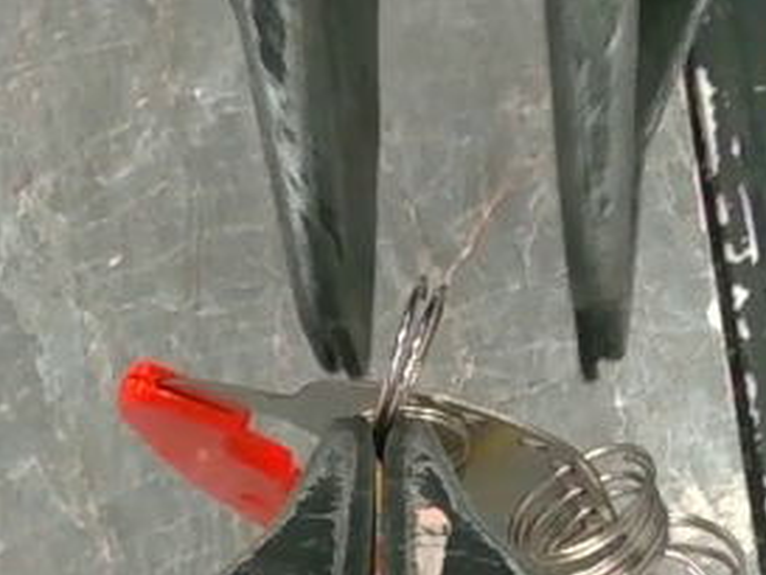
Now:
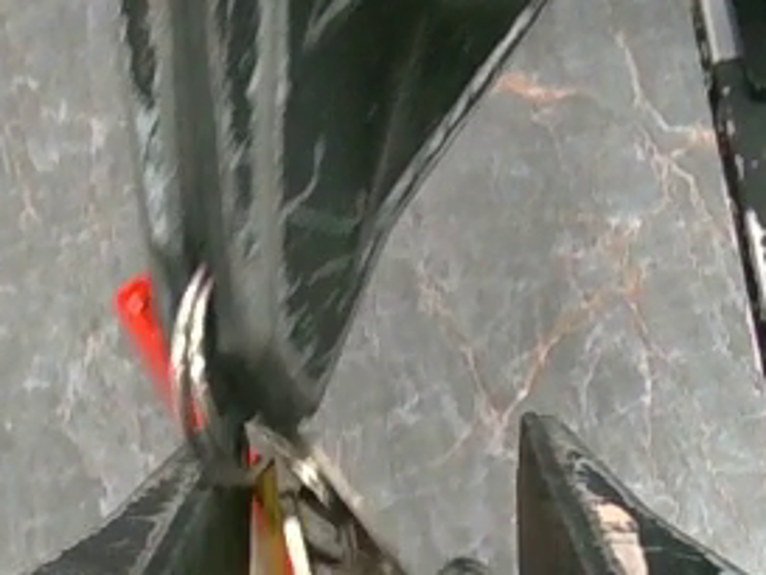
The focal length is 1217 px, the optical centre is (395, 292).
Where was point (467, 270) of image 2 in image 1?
[411, 125]
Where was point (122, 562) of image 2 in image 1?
on the gripper
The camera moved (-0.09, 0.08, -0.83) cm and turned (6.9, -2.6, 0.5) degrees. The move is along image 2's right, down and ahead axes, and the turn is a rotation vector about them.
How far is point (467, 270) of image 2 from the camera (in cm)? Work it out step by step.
In image 1: (411, 125)
Lens distortion: small
With the camera's turn undone = (411, 125) rotated by (-6.9, 2.6, -0.5) degrees = (465, 272)
Disparity in x = 465 - 467 = -2 px, too small to triangulate
Depth ≈ 48.5 cm
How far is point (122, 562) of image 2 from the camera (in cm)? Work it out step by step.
In image 1: it moves with the camera, so can't triangulate
Depth ≈ 9.9 cm
